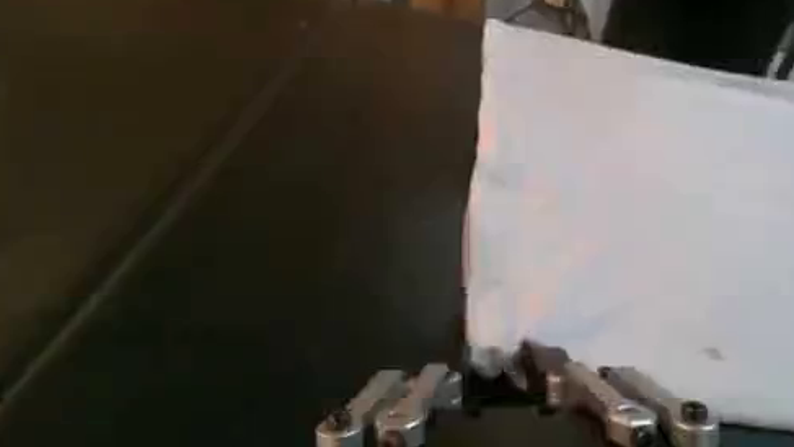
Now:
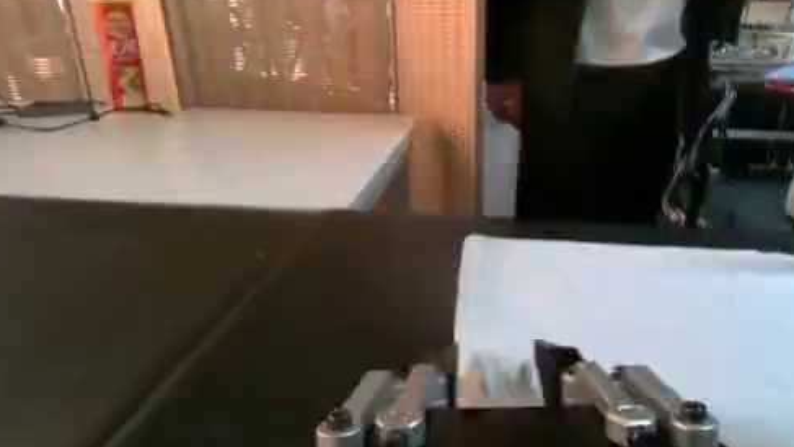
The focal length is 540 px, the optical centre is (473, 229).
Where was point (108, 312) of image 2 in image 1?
[177, 52]
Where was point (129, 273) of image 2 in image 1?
[182, 23]
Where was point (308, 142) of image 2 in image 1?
out of view
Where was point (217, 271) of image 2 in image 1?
[265, 34]
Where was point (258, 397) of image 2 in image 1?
[333, 131]
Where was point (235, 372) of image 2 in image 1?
[308, 112]
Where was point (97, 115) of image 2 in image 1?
out of view
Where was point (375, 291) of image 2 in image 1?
[413, 71]
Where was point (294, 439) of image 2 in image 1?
[370, 161]
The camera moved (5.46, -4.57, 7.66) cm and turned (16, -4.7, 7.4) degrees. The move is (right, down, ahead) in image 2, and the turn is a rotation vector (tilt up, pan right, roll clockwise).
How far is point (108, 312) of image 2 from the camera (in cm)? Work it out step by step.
Same point in image 1: (177, 52)
Lens distortion: small
Corrected for the turn = (177, 52) rotated by (-16, 4.7, -7.4) degrees = (233, 245)
Disparity in x = 233 - 108 = 125 px
Pixels from centre = 233 - 473 = -240 px
Depth = (focal length * move right - pixels from centre * move ahead) / disparity = (540 * 5.46 - (-240) * 7.66) / 125 = (2948.4 - (-1838.4)) / 125 = 4786.8 / 125 = 38.3 cm
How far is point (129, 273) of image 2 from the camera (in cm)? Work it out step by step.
Same point in image 1: (182, 23)
Lens distortion: small
Corrected for the turn = (182, 23) rotated by (-16, 4.7, -7.4) degrees = (238, 219)
Disparity in x = 238 - 129 = 109 px
Pixels from centre = 238 - 473 = -235 px
Depth = (focal length * move right - pixels from centre * move ahead) / disparity = (540 * 5.46 - (-235) * 7.66) / 109 = (2948.4 - (-1800.1)) / 109 = 4748.5 / 109 = 43.6 cm
